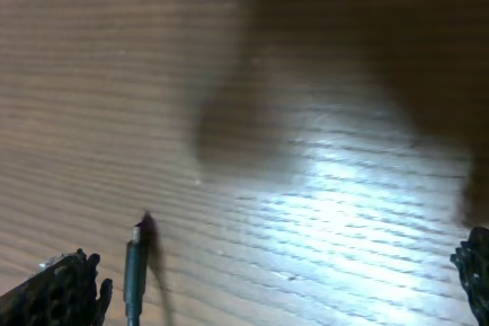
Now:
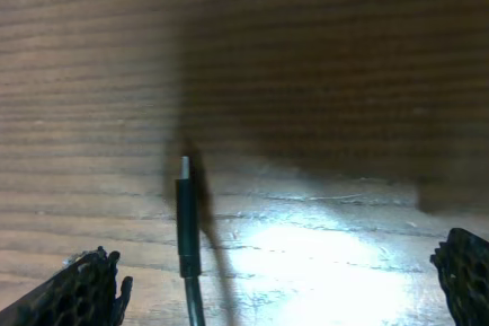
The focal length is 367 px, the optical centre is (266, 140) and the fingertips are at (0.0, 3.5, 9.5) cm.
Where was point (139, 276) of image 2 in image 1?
[119, 279]
